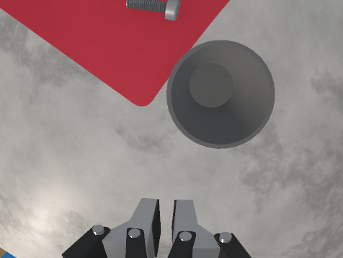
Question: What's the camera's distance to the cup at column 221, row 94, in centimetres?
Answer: 20.7 centimetres

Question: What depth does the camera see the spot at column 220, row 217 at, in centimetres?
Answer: 25.3 centimetres

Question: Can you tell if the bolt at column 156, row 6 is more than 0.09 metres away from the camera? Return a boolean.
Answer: true

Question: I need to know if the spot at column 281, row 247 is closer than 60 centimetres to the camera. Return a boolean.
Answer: true

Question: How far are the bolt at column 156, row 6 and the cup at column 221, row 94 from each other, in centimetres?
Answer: 10.4 centimetres

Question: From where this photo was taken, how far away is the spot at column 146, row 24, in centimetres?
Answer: 19.7 centimetres

